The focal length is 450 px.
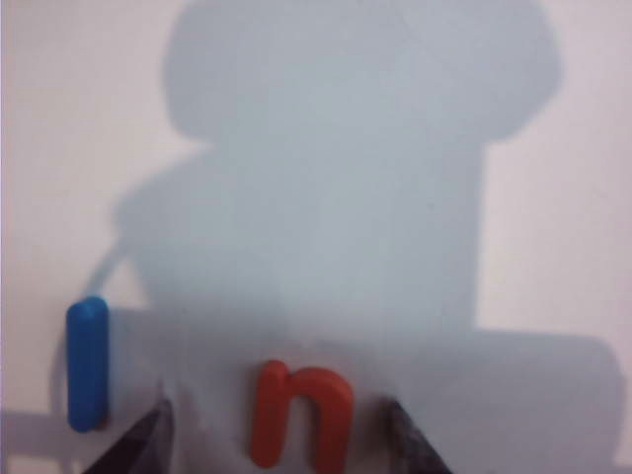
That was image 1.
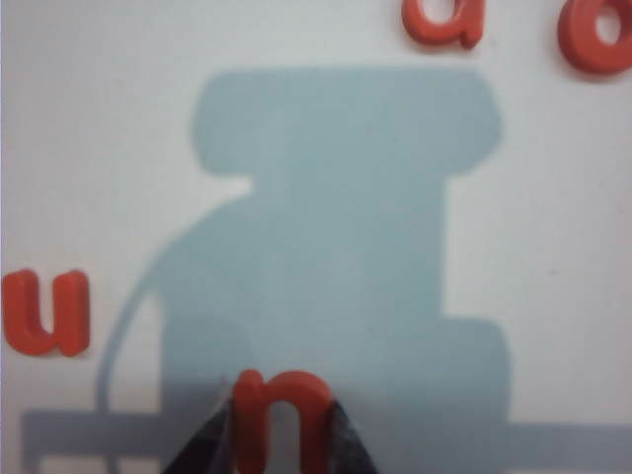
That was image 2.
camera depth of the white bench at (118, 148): 0.125 m
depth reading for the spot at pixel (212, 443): 0.081 m
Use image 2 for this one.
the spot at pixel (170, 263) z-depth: 0.126 m
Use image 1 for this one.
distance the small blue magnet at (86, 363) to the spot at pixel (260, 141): 0.064 m
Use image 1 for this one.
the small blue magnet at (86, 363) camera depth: 0.102 m
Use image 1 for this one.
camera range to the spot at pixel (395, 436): 0.091 m
